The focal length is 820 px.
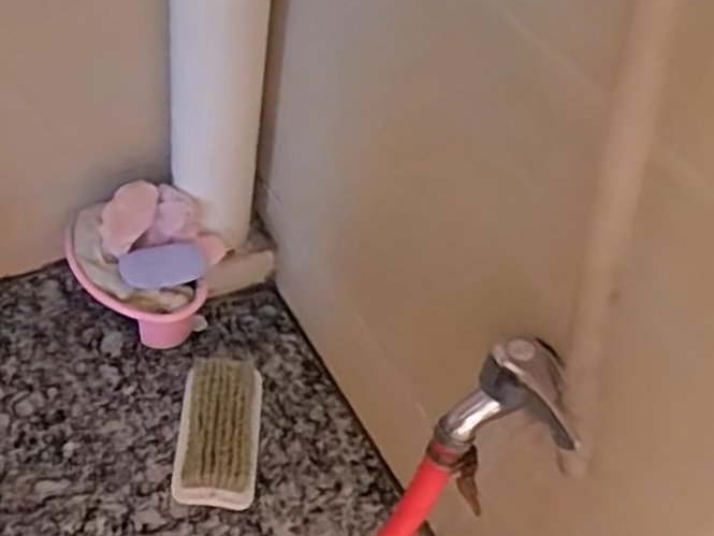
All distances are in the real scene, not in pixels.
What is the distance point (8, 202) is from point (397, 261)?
1.159ft

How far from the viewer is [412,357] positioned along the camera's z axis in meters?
0.70

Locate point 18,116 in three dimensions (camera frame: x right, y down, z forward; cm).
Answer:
(-29.5, -13.1, 68.5)

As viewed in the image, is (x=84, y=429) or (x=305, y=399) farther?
(x=305, y=399)

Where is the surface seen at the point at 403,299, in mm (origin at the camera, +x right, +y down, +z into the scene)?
(36, 29, 711)

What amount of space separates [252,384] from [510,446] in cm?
25.3

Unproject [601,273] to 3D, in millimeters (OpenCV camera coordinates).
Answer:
(100, 4, 362)

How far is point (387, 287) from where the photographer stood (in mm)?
721

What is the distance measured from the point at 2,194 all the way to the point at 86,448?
241 mm

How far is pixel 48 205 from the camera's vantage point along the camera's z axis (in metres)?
0.74

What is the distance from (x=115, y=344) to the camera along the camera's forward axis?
0.74 m

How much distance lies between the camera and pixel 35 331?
73.0 centimetres

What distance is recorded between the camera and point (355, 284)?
2.414ft

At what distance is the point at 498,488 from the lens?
559 mm

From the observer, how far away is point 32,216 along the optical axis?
73.1cm

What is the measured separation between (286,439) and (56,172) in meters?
0.32

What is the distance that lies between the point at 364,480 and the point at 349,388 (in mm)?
88

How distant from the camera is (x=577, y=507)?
0.49 meters

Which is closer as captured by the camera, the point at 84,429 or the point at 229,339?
the point at 84,429

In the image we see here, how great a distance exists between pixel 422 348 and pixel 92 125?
0.35 m
